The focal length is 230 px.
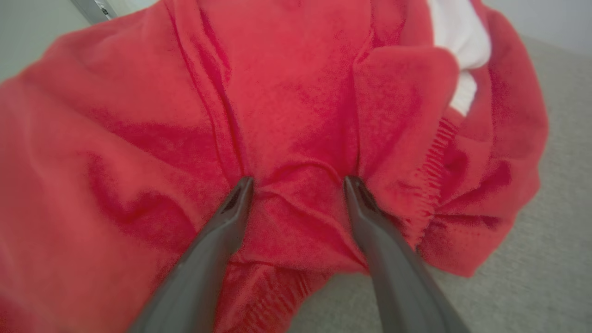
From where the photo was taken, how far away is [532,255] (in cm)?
8.4

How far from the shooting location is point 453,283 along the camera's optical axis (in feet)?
0.270

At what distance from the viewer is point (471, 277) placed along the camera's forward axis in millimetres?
83

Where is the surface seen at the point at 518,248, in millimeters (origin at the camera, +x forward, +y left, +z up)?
(85, -90, -30)

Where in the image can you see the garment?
[296, 92]

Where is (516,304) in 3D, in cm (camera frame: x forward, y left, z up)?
(7.9, -8.4, -4.9)

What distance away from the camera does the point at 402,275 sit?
0.209ft

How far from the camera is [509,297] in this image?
3.13 inches

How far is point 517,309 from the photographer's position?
0.078m

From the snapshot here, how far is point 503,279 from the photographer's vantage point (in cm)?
8.2

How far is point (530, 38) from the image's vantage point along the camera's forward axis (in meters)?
0.141
